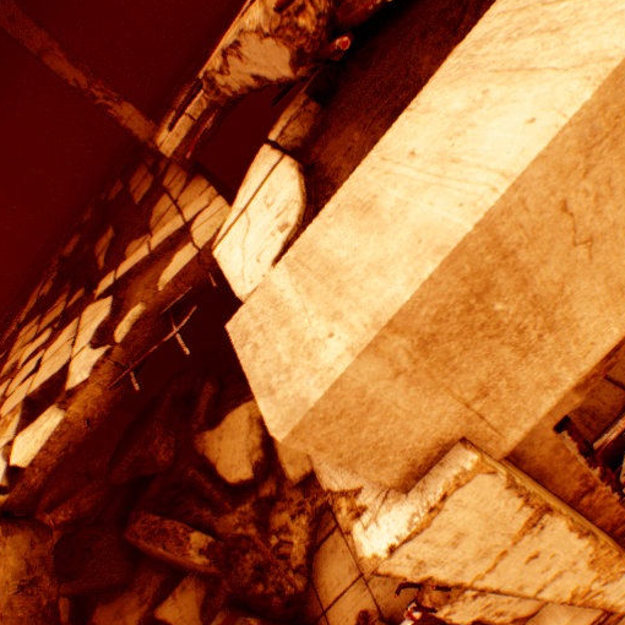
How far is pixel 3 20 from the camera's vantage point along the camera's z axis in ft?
18.5

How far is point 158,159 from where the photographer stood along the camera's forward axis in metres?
7.07

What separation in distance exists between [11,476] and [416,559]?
3650 mm

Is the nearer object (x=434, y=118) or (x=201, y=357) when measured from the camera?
(x=434, y=118)

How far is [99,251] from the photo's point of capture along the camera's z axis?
22.7 feet

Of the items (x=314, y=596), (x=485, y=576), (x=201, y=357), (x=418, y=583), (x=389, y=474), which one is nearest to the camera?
(x=389, y=474)

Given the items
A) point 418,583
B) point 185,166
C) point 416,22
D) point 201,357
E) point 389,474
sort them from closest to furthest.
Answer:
1. point 389,474
2. point 416,22
3. point 418,583
4. point 185,166
5. point 201,357

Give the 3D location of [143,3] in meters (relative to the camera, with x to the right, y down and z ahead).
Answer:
(-4.68, -8.64, 12.13)

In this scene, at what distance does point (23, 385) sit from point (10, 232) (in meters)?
11.3

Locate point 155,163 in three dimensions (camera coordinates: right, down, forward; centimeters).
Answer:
(-264, -249, 709)

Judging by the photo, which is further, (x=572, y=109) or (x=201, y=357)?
(x=201, y=357)

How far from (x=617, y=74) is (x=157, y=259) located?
5004mm

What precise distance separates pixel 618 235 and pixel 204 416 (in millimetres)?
5422

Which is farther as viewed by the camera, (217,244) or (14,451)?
(14,451)

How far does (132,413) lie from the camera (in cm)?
868

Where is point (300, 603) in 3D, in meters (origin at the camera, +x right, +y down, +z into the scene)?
(-0.11, 2.96, 3.78)

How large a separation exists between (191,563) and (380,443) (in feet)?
14.4

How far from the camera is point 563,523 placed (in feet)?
4.05

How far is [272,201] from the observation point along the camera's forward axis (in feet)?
5.07

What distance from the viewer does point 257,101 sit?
46.3ft

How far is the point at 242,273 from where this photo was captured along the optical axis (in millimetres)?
1433

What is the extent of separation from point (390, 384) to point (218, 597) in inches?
182

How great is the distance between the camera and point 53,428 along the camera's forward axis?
3446 millimetres
